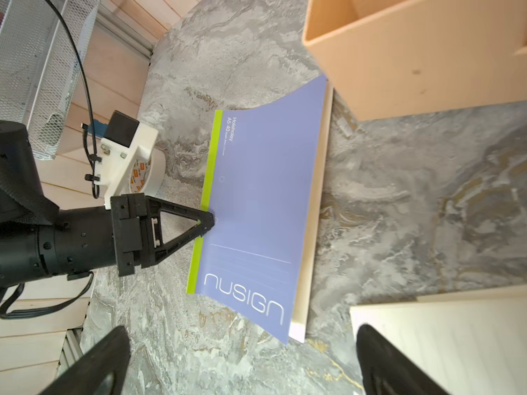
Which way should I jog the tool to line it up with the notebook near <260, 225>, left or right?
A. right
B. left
A
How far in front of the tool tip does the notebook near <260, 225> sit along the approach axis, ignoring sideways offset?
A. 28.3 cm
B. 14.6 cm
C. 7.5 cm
B
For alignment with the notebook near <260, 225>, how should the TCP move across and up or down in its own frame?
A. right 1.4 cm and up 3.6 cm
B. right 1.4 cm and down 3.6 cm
B
